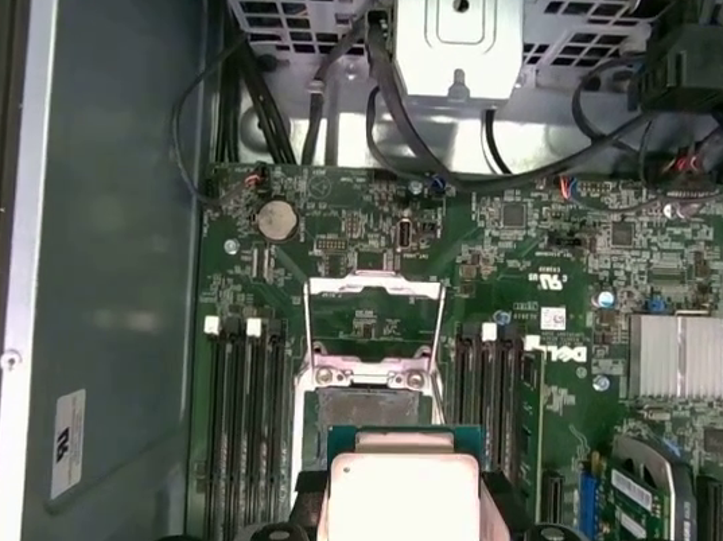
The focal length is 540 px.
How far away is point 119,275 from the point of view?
19.6 cm

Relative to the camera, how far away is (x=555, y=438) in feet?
0.895

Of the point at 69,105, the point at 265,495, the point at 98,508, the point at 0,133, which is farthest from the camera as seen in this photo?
the point at 265,495

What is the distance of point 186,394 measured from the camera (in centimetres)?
26.9

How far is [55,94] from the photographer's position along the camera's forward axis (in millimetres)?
134

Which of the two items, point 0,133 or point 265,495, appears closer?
point 0,133

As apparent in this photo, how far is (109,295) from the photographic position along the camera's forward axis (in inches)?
7.48

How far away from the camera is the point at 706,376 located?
0.858 ft

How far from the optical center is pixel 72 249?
6.42 inches

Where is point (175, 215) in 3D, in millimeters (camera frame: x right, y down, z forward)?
(-86, -25, 250)

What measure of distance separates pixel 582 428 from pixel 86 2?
279 mm

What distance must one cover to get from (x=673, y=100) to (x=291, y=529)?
0.726 ft

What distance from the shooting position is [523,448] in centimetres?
27.3

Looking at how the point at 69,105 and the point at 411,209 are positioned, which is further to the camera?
the point at 411,209

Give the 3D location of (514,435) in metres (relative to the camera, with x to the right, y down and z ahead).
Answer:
(0.077, 0.083, 0.267)

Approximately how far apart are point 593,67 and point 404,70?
147mm

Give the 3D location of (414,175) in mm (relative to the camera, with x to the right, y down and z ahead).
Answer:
(27, -49, 275)

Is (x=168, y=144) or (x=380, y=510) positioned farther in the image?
(x=168, y=144)

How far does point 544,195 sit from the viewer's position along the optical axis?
0.915 feet

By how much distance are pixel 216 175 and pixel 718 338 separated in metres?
0.270

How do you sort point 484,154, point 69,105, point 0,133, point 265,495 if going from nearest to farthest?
1. point 0,133
2. point 69,105
3. point 265,495
4. point 484,154

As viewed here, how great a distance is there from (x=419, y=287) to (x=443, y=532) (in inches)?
4.17

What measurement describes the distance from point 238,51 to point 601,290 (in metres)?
0.228
